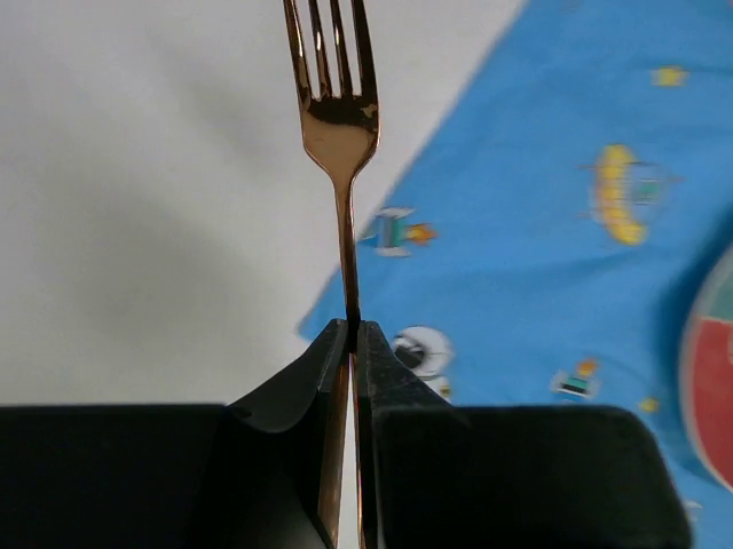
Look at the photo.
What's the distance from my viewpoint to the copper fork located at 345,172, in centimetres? around 13.1 cm
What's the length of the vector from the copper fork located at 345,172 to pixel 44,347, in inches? around 8.9 in
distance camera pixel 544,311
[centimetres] around 25.9 cm
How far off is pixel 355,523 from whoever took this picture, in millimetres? around 287 mm
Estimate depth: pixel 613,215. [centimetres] around 24.8 cm
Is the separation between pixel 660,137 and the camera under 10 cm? no
